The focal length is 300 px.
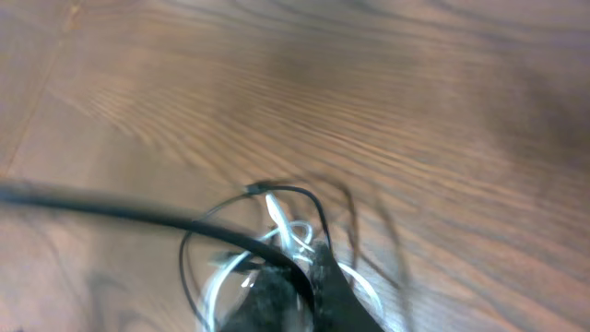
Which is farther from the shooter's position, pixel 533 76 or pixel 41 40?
pixel 41 40

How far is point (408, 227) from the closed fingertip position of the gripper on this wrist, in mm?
171

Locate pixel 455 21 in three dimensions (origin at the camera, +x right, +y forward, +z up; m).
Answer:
(0.141, 0.255, 0.123)

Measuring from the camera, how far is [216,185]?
35.1 centimetres

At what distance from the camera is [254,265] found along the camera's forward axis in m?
0.303

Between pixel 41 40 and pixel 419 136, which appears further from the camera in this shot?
pixel 41 40

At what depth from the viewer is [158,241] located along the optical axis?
1.251 feet

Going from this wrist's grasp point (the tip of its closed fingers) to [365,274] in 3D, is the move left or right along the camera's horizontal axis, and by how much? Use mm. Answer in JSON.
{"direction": "right", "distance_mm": 61}

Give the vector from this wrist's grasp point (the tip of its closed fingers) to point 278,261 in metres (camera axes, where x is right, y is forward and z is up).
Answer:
(-0.004, -0.009, 0.007)

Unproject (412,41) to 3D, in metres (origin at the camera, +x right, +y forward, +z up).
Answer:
(0.110, 0.270, 0.112)

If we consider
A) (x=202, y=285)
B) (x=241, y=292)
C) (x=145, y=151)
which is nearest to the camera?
(x=241, y=292)

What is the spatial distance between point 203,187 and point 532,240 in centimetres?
31.5

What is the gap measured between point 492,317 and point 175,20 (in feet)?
1.767

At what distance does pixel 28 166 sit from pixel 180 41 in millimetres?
482

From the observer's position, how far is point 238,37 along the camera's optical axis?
390 millimetres

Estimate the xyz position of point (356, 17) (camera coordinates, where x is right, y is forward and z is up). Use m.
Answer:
(0.066, 0.306, 0.151)

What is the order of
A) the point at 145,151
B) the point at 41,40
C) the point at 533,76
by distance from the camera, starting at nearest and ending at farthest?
1. the point at 533,76
2. the point at 145,151
3. the point at 41,40

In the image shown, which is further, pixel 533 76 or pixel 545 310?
pixel 533 76

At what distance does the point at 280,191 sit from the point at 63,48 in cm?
71.6

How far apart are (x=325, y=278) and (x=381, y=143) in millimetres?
211

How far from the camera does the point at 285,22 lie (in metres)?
0.355

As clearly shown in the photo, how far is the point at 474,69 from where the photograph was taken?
23.9 centimetres

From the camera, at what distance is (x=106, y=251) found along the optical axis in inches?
17.00

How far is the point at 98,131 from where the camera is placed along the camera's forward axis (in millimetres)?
521

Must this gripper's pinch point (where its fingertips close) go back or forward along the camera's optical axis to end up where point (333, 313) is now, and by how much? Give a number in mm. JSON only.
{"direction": "back", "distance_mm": 37}

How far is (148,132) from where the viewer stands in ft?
1.455

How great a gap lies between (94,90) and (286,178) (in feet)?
1.562
